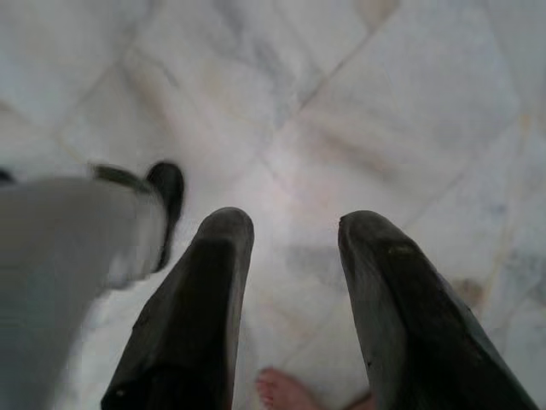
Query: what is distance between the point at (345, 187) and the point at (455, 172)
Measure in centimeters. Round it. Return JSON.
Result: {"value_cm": 22}
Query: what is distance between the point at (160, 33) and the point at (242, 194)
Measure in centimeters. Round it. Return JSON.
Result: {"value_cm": 30}
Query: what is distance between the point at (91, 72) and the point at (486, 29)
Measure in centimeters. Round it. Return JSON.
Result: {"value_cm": 69}
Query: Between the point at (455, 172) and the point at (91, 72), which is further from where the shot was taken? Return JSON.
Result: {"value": "point at (455, 172)"}
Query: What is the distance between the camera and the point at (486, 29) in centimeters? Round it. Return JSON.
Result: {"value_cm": 62}
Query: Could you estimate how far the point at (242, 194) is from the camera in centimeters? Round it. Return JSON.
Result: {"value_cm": 62}
